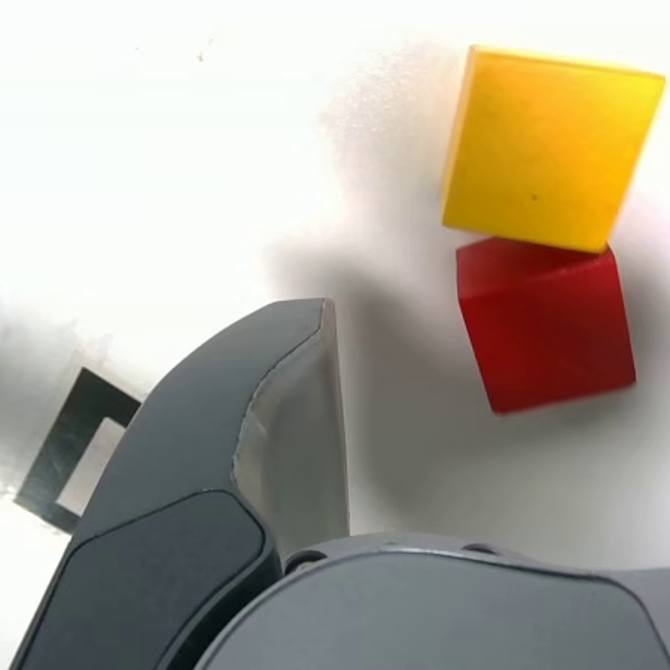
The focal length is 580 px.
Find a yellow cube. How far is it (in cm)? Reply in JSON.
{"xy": [548, 134], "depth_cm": 12.9}
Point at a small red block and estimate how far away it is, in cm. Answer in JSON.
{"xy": [542, 308], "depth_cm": 15.5}
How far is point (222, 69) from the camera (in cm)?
17.2
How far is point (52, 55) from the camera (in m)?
0.18
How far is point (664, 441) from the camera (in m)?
0.21
